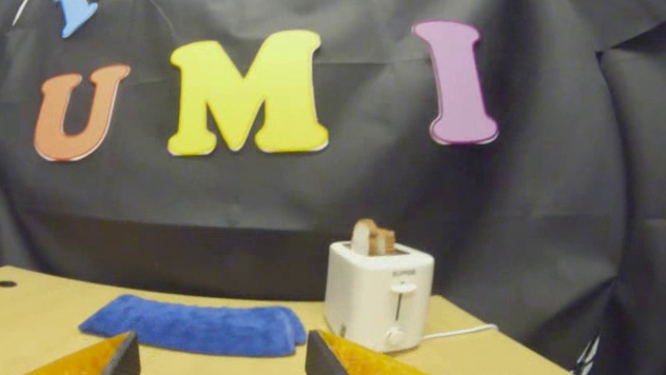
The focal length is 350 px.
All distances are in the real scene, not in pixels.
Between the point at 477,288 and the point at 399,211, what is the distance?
0.849ft

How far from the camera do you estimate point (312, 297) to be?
679 mm

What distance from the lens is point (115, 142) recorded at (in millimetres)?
693

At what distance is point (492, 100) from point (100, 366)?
2.489 ft

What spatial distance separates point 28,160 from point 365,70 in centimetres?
95.7

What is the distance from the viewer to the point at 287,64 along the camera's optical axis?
0.70m

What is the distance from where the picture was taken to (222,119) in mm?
695

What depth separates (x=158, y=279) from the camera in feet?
2.21

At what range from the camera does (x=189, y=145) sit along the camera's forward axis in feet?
2.27

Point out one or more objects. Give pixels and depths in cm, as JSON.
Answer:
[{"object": "white toaster", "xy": [378, 293], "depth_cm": 43.1}, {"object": "folded blue cloth", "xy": [196, 326], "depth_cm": 47.7}]

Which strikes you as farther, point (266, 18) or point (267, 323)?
point (266, 18)

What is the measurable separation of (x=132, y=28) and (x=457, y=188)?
3.153ft

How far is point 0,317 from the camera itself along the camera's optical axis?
33.9cm

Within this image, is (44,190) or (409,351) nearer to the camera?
(409,351)

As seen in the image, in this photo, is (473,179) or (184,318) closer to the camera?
(184,318)

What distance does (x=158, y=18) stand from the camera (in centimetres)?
74.9

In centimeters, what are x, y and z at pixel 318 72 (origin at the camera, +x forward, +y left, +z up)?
(69.8, 1.8, 28.0)

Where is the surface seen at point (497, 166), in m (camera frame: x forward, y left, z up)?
(0.641, -0.347, 0.045)
